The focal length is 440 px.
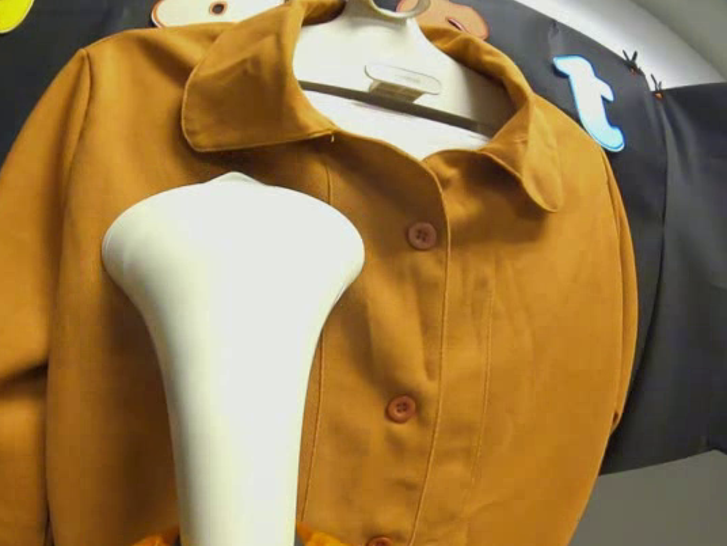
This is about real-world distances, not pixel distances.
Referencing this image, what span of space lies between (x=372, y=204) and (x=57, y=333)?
166mm

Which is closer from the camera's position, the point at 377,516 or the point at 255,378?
the point at 255,378

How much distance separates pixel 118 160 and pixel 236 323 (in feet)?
0.440

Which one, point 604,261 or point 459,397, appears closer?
point 459,397

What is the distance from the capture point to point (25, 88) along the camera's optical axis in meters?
0.478

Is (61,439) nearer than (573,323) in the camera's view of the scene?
Yes

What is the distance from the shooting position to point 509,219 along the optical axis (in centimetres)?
25.2

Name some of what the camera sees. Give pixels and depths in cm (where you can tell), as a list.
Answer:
- white hanger [384,44]
- brown jacket [449,370]: 23.0 cm
- white garment steamer [232,370]: 10.8 cm

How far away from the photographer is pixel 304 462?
20.3cm

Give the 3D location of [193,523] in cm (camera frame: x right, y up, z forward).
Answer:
(-4.1, -7.5, 9.2)

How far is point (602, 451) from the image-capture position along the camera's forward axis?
264 millimetres

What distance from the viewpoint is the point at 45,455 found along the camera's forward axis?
157mm

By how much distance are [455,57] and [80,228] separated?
28.7 centimetres

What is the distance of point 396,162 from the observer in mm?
211

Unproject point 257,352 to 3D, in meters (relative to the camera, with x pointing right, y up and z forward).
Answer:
(-0.027, -0.024, 0.112)

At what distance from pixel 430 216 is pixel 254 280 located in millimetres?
128

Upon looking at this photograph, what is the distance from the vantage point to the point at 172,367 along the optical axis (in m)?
0.109

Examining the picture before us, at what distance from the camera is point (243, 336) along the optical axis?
112 mm
